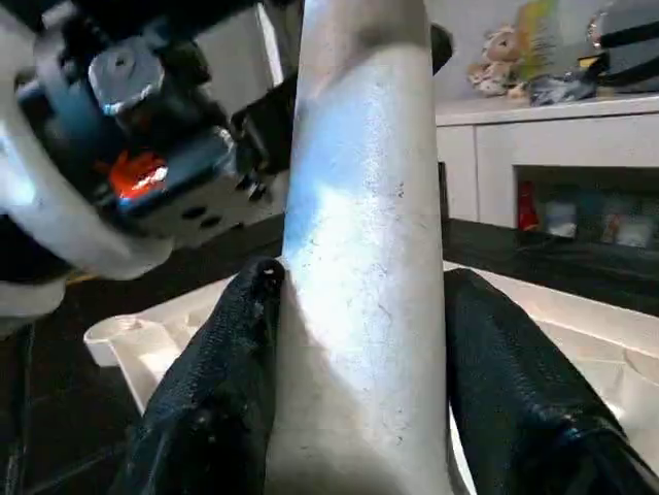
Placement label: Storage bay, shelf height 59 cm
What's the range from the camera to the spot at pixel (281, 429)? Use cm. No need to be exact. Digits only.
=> 8
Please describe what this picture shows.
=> A gripper holds a pale cylindrical object above a white plastic piece on a dark surface, with robotic equipment at the left and a white cabinet in the background.
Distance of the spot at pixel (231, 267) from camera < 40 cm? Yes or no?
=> no
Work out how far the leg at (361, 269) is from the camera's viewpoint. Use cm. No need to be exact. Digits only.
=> 9
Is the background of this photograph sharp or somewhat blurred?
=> Somewhat blurred
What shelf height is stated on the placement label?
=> 59 cm
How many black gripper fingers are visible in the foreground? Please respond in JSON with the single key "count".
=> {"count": 2}
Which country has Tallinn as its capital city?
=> Estonia
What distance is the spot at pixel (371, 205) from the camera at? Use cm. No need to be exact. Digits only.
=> 9
